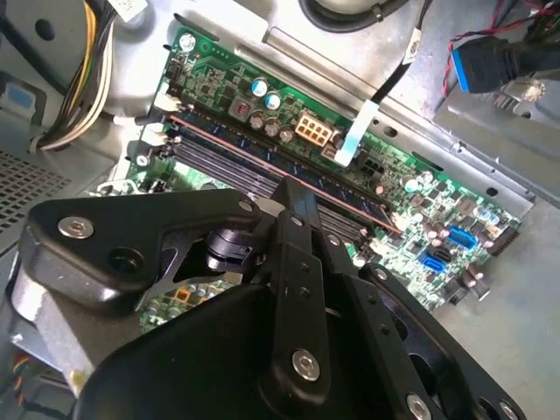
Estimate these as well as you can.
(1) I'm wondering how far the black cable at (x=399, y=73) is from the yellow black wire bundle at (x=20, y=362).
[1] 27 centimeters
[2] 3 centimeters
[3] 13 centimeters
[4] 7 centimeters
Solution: [1]
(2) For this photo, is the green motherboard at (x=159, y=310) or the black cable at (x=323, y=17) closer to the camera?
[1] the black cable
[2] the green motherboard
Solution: [1]
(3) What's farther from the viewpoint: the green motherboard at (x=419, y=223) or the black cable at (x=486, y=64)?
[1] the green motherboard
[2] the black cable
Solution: [1]
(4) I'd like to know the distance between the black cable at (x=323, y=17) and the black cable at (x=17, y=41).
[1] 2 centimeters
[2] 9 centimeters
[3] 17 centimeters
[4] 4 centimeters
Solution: [3]
